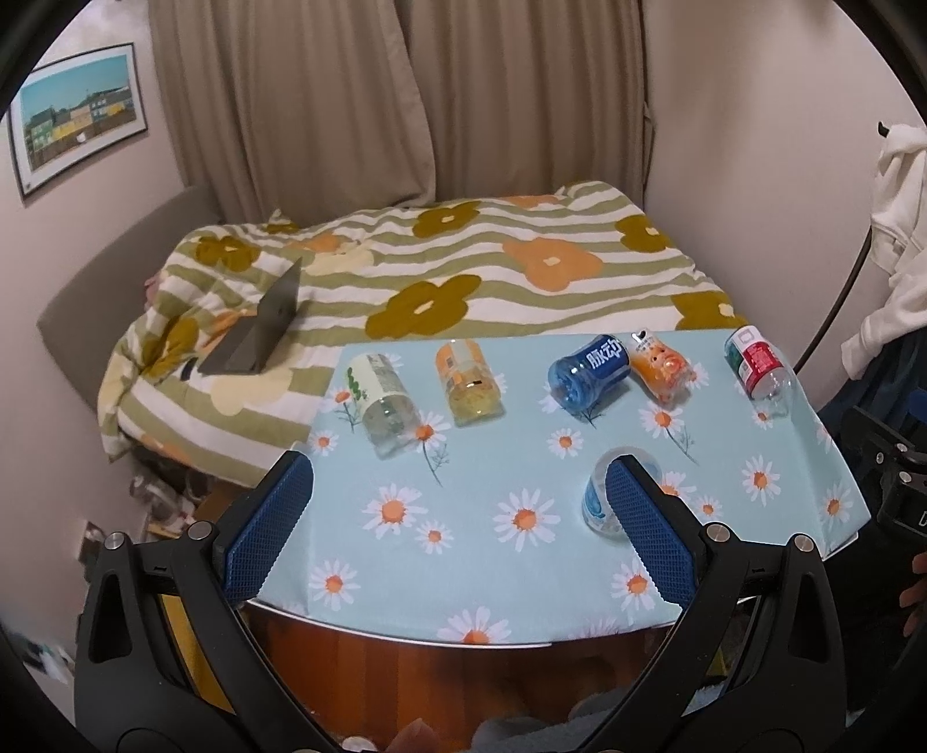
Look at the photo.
Prompt: Please report the distance between the lens and the pale blue label. [cm] Digits only.
Response: 26.7

Prompt: What's the minimum gripper opening that fits around the green-label cup seen at <382, 399> (cm)? Digits only.
Response: 5.8

Prompt: I need to know which of the orange cup seen at <660, 365> and the half-open laptop is farther from the camera.
Response: half-open laptop

Prompt: Estimate, in the real 3D scene, the distance from the orange cup seen at <660, 365> to the yellow cup seen at <466, 379>. [cm] Digits only.
Response: 22.8

Prompt: Determine whether the flowered striped duvet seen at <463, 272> or the green-label cup seen at <382, 399> is closer to the camera.
Response: green-label cup

